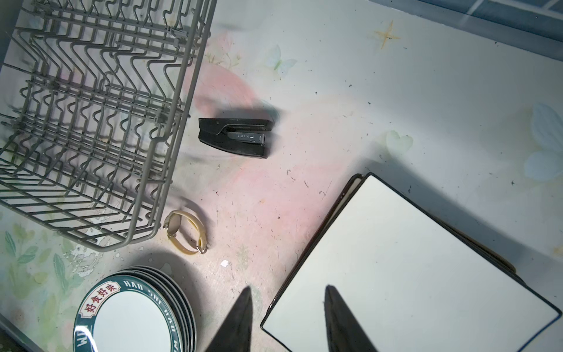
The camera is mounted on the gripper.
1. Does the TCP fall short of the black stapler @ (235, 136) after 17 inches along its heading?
Nope
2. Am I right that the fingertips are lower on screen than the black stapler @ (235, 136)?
Yep
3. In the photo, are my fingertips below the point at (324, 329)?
Nope
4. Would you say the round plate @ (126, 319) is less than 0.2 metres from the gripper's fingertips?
Nope
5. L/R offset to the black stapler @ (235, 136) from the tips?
2.7 inches to the left
